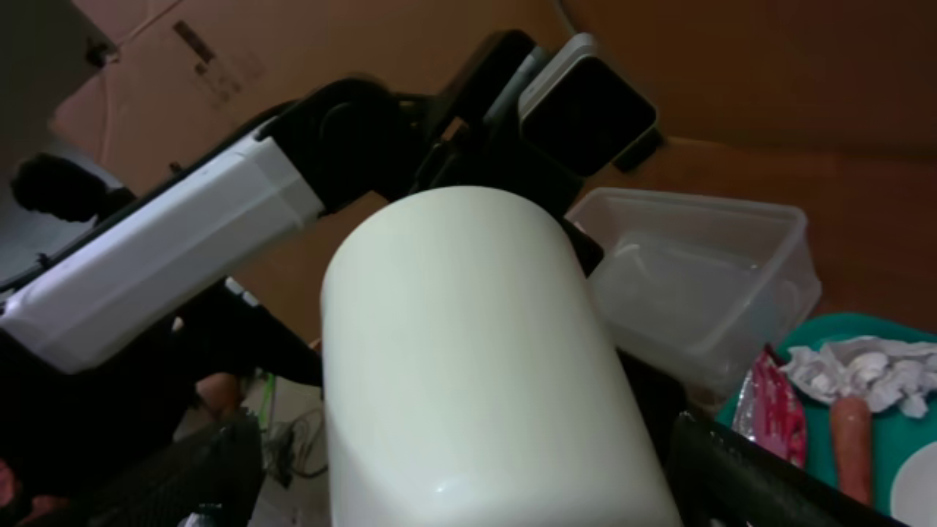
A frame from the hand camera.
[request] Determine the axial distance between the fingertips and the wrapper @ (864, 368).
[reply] about 24.4 centimetres
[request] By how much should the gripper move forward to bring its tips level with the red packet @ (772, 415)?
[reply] about 24.7 centimetres
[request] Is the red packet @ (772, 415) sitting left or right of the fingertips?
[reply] right
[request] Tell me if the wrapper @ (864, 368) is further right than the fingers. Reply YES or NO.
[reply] YES
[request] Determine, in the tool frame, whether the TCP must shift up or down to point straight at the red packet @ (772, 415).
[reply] down
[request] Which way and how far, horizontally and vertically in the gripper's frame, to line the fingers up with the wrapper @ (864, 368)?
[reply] 32.5 centimetres to the right; 16.8 centimetres down
